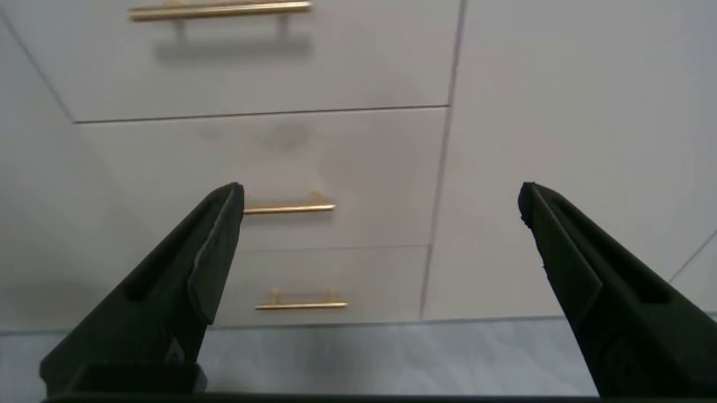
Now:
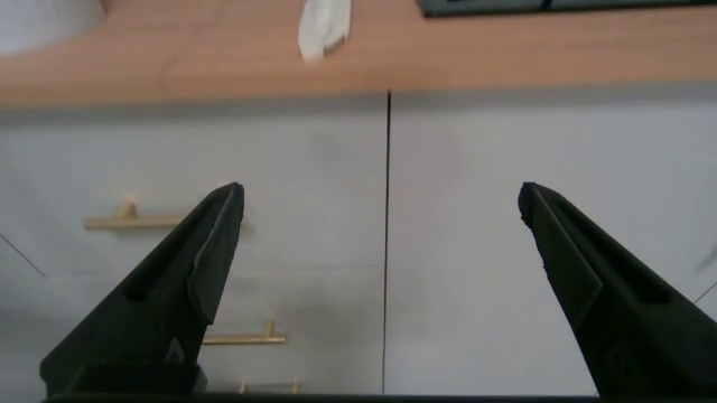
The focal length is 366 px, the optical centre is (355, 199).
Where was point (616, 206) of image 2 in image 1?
[709, 30]
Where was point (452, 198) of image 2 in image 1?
[529, 14]
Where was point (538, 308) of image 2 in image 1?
[595, 200]
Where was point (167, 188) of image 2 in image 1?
out of view
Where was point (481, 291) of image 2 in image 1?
[539, 171]
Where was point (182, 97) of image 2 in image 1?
out of view
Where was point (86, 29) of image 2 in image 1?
out of view
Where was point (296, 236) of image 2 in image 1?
[353, 74]
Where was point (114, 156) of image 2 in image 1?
out of view
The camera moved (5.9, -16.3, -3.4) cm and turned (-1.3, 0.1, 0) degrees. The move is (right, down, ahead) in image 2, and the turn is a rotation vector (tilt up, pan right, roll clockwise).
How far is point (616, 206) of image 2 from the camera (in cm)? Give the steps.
In image 1: (709, 30)
Lens distortion: small
Without the rotation = (709, 30) rotated by (1.3, -0.1, 0) degrees = (712, 20)
Shift in y = 20 - 206 = -186 px
Pixels from centre = 20 - 199 = -179 px
Depth = (focal length * move down - pixels from centre * move ahead) / shift = (366 * (-16.3) - (-179) * (-3.4)) / (-186) = (-5965.8 - 608.6) / (-186) = -6574.4 / (-186) = 35.3 cm
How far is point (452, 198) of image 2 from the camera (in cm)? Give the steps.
In image 1: (529, 14)
Lens distortion: small
Without the rotation = (529, 14) rotated by (1.3, -0.1, 0) degrees = (530, 4)
Shift in y = 4 - 198 = -194 px
Pixels from centre = 4 - 199 = -195 px
Depth = (focal length * move down - pixels from centre * move ahead) / shift = (366 * (-16.3) - (-195) * (-3.4)) / (-194) = (-5965.8 - 663) / (-194) = -6628.8 / (-194) = 34.2 cm
